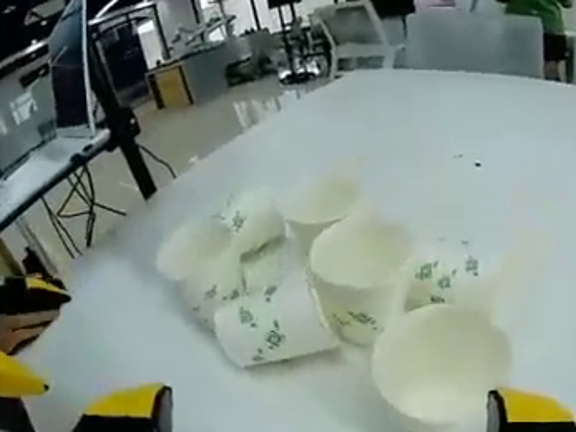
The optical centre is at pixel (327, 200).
Provide the 3D position vector of the paper cup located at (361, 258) in the camera's frame, axes x right, y forward, z up, in inches. (0.9, 9.5, -1.1)
